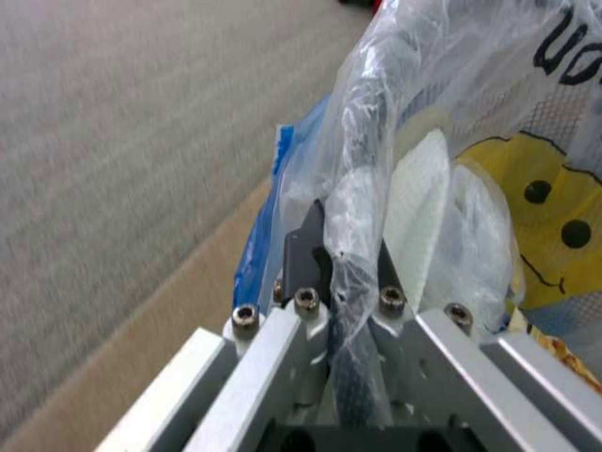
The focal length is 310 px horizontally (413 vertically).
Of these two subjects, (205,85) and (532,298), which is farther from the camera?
(205,85)

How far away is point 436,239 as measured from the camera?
0.153 meters

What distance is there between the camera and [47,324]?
0.409 m

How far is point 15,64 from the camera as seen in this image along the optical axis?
0.728 m

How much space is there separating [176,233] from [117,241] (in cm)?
9.3

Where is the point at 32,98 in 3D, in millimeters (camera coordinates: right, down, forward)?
(-600, -215, 668)

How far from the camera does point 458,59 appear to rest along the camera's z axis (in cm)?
14.3

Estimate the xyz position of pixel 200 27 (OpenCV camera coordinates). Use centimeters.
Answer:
(-33.6, -50.1, 101.0)

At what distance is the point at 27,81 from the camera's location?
69.3cm

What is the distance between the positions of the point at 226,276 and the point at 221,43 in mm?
705

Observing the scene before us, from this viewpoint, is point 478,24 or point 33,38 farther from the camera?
point 33,38

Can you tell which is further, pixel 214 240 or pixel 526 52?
pixel 214 240

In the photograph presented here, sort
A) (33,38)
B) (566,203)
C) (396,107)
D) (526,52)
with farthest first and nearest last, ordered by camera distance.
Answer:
(33,38) > (566,203) > (526,52) > (396,107)

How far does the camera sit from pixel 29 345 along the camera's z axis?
0.391m

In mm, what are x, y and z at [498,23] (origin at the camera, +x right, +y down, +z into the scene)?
(90, -70, 138)

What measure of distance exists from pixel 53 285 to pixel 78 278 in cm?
3.1

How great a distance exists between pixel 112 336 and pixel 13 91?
0.571m

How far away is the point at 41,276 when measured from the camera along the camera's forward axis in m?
0.446

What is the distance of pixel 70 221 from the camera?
506 millimetres

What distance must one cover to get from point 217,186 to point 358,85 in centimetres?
52.4

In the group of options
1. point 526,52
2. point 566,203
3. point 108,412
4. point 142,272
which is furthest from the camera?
point 142,272

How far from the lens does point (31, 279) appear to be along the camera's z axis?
0.441 m

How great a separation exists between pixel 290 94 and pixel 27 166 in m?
0.594
